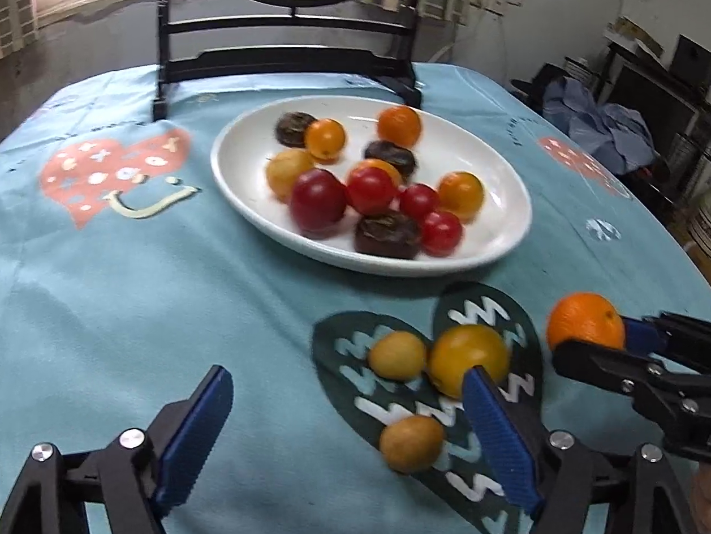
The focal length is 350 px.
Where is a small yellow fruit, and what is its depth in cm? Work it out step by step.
Position in the image: (397, 357)
Edges: (367, 356), (425, 356)
Span in pixels = 425 - 367 = 58 px
Physical span ≈ 2.8 cm
Depth = focal length · physical span / span in pixels = 350 · 2.8 / 58 = 16.9 cm
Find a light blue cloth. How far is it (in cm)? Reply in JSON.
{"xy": [310, 492], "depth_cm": 12.9}
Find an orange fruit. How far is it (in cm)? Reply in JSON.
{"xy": [583, 316], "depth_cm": 13.1}
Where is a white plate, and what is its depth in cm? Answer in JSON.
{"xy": [244, 147], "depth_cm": 27.0}
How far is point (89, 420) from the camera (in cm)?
12.5
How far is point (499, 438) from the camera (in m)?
0.08
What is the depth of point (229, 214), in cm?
23.5
